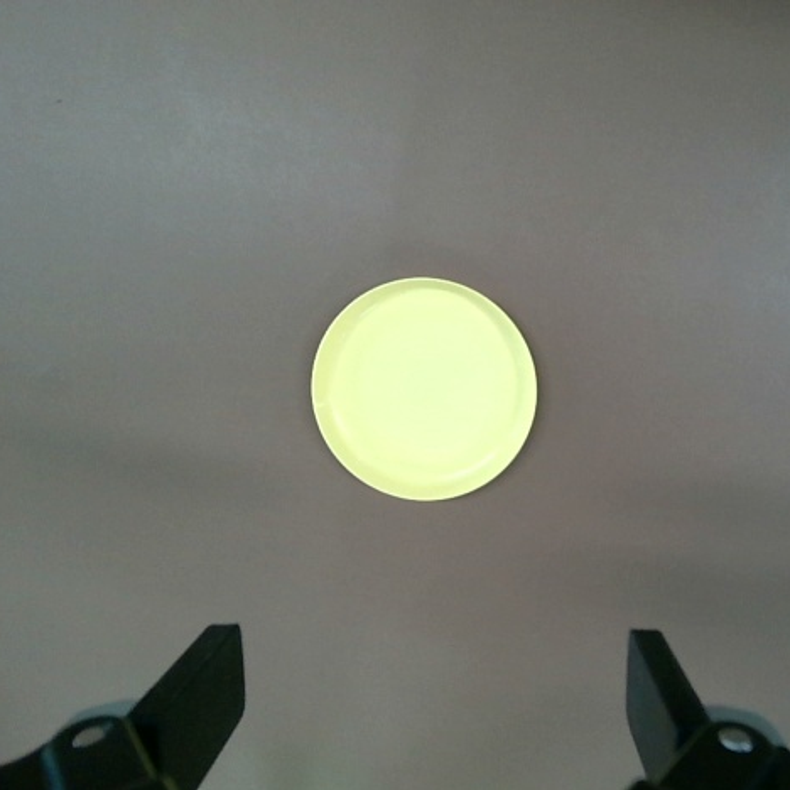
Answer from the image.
how much to nudge the hand left or right for the yellow plate at (422, 370)
Answer:
3.8 cm to the left
How much approach distance remains between the fingertips and the yellow plate at (422, 370)?
Answer:
Roughly 39.2 cm
From the wrist camera's point of view, how high or low is the yellow plate at (422, 370) relative to the gripper's aim?
Answer:
4.6 cm up
